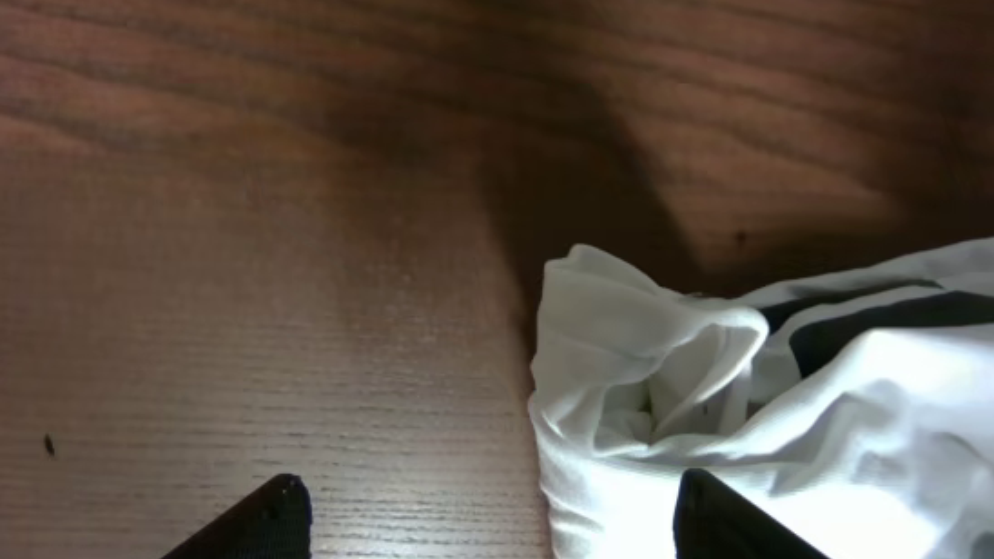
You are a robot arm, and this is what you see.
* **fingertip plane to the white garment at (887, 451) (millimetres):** 45
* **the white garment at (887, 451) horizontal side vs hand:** right
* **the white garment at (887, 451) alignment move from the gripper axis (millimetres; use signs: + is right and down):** (104, 28)
